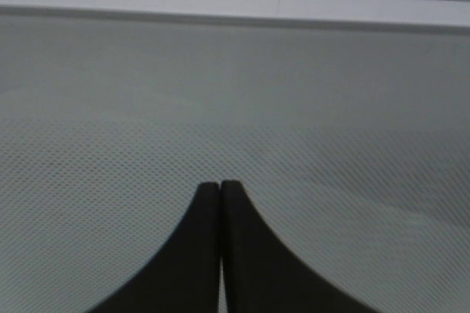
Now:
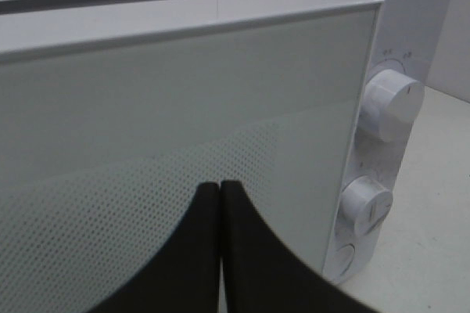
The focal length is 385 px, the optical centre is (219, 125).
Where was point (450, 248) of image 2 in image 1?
out of view
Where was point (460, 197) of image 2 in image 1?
out of view
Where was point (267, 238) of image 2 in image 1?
on the gripper
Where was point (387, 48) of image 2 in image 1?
out of view
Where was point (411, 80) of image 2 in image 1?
out of view
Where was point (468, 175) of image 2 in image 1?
out of view
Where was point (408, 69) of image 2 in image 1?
out of view
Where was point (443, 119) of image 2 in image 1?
out of view
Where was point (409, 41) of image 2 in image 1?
out of view
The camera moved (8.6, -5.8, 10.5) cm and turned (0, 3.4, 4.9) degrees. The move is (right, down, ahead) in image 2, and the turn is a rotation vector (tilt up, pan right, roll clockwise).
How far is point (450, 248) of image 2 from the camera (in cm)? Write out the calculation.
In image 1: out of view, so can't triangulate
Depth ≈ 35.5 cm
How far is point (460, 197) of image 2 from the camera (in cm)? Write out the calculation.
In image 1: out of view, so can't triangulate
Depth ≈ 41.1 cm
